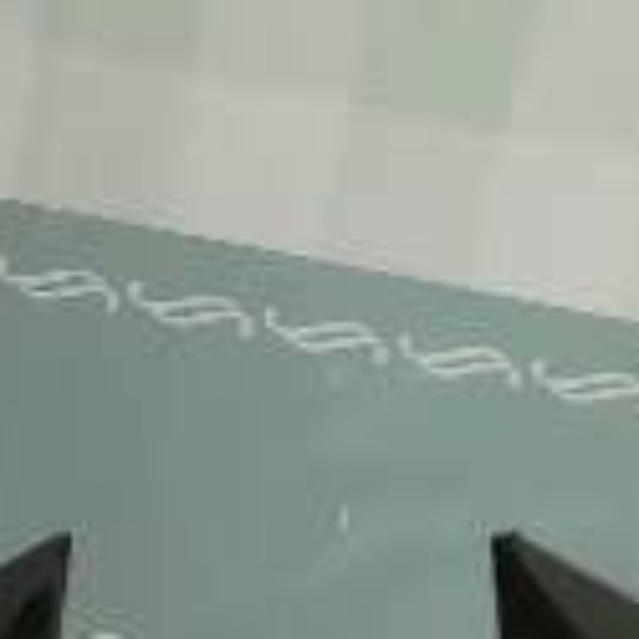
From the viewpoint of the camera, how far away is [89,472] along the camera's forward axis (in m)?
0.321

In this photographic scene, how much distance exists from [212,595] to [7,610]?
0.573 feet

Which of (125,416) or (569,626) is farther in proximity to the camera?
(125,416)

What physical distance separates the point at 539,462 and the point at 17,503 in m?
0.145

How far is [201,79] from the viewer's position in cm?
30.0

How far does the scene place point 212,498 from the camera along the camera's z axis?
0.323 meters

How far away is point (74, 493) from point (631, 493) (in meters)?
0.154

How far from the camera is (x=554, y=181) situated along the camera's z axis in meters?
0.308

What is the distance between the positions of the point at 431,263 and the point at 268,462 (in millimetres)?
71

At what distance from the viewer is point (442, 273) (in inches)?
12.32

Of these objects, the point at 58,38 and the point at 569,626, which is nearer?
the point at 569,626

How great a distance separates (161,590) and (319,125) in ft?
0.448

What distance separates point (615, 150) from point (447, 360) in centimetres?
7.0

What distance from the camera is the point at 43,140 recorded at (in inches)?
11.90

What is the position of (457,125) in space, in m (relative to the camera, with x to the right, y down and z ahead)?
(0.035, -0.050, 0.304)

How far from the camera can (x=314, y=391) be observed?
12.54 inches

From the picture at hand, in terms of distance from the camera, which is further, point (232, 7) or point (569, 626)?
point (232, 7)

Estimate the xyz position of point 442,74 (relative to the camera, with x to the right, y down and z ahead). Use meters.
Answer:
(0.031, -0.063, 0.301)

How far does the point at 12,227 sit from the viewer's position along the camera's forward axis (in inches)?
12.09

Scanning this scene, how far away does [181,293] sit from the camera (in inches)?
12.29

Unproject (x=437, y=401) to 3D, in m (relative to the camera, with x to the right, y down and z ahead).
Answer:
(0.032, 0.022, 0.320)
